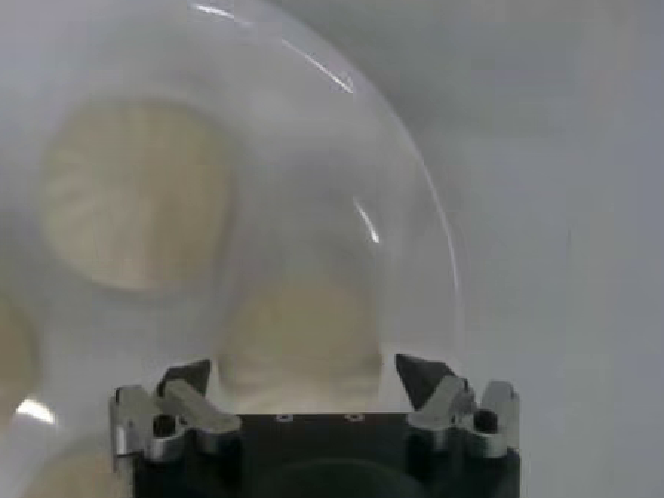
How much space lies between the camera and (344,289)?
24.3cm

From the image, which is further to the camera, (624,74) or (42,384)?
(624,74)

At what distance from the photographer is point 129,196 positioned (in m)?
0.210

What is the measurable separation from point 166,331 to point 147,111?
9.9 cm

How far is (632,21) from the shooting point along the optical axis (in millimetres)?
299

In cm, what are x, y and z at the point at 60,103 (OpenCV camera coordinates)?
(-11.7, -6.3, 19.9)

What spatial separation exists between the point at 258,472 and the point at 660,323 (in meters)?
0.286

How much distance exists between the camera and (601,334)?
0.301 metres

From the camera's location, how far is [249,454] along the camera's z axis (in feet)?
0.456

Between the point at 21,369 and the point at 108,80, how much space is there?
13.2 cm

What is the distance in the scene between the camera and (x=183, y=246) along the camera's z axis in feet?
0.718

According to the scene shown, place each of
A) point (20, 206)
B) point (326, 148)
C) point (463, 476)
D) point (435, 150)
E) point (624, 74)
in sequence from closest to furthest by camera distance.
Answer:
point (463, 476) → point (20, 206) → point (326, 148) → point (435, 150) → point (624, 74)

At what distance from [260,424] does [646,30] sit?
1.029 ft

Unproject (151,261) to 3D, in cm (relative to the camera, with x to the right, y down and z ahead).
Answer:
(-8.2, 0.6, 21.4)

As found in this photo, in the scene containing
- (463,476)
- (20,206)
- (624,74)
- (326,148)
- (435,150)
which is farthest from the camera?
(624,74)

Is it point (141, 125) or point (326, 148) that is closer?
point (141, 125)

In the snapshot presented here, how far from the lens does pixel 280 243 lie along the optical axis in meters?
0.234

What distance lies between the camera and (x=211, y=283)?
225 mm

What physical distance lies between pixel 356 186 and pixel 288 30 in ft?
0.269

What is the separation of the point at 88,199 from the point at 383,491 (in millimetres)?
167

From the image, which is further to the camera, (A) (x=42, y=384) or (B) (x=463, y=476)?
(A) (x=42, y=384)

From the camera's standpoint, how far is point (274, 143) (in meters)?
0.229

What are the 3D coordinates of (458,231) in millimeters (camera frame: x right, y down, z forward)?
(67, -9, 269)
